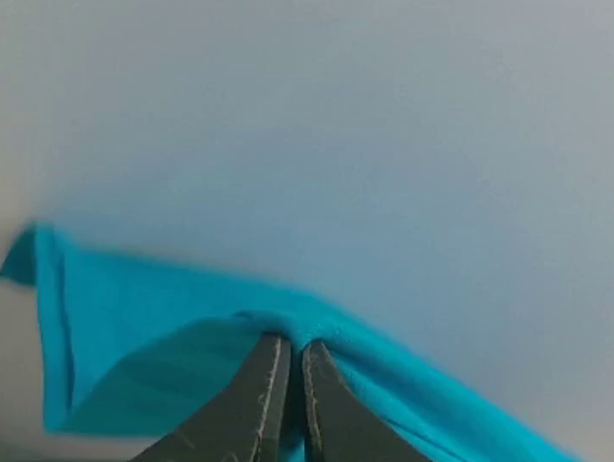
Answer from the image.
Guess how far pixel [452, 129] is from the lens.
41.5 cm.
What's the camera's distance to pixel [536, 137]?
Maybe 42.8 cm.
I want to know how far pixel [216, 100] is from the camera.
Somewhere near 37.9 cm.
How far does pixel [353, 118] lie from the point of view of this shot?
The depth is 40.0 cm.
